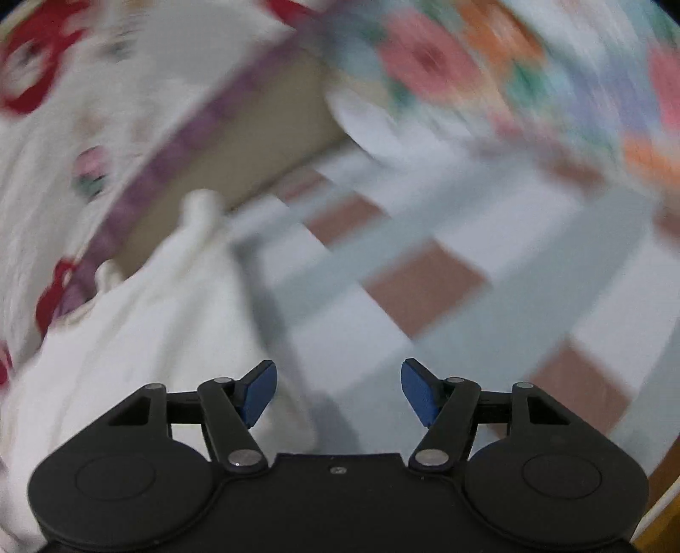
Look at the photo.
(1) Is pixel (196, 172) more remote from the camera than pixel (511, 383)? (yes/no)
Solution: Yes.
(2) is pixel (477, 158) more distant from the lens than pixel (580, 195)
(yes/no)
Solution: Yes.
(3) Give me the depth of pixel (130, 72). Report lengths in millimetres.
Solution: 286
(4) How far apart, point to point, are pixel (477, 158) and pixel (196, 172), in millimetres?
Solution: 370
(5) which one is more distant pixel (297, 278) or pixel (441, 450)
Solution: pixel (297, 278)
